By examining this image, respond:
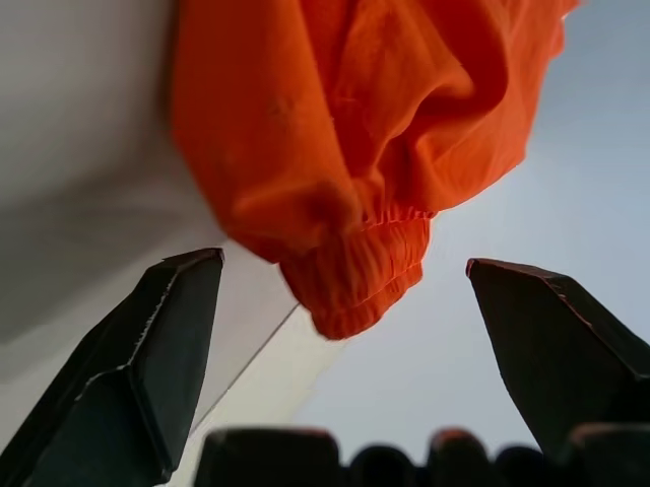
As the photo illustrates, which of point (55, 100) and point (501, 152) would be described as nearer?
point (55, 100)

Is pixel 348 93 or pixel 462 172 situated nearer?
pixel 348 93

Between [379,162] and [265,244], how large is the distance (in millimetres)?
35

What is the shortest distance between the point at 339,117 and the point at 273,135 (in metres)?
0.021

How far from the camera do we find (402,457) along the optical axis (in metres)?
0.061

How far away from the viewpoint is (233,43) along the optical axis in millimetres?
68

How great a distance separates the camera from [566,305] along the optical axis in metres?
0.070

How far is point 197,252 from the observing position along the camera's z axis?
96 mm

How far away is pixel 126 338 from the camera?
0.062 metres

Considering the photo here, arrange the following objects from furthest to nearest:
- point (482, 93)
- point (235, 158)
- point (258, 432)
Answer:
point (482, 93) > point (235, 158) > point (258, 432)

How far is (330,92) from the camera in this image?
81mm

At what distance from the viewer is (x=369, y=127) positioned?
8.6 centimetres

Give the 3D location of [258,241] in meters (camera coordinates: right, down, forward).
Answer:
(-0.013, 0.000, 0.087)

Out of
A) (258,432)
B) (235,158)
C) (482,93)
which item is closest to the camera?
(258,432)

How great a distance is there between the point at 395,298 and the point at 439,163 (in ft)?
0.130

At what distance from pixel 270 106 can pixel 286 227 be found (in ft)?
0.081

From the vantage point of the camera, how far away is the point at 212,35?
70 mm

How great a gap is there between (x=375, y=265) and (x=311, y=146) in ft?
0.123

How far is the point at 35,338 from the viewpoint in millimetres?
95

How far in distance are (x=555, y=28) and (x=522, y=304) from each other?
11.2 centimetres

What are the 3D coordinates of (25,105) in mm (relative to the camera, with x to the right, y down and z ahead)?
(-53, -25, 72)

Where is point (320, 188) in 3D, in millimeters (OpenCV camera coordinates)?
(0, -10, 77)

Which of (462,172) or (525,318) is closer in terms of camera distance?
(525,318)
